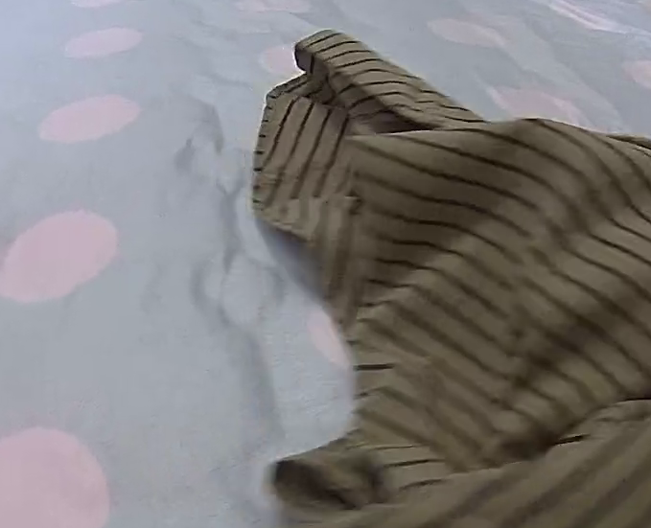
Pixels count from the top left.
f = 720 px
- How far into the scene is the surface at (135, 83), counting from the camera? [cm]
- 50.8 centimeters
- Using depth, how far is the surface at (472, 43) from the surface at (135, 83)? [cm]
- 28.4 centimeters
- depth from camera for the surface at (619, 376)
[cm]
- 25.0 centimeters
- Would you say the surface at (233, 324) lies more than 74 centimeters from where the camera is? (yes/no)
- no
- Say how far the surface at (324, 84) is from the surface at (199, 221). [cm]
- 11.0 centimeters
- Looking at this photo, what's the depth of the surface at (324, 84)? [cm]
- 41.0 centimeters
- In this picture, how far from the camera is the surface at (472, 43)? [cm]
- 59.5 centimeters
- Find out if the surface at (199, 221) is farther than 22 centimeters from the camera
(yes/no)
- yes
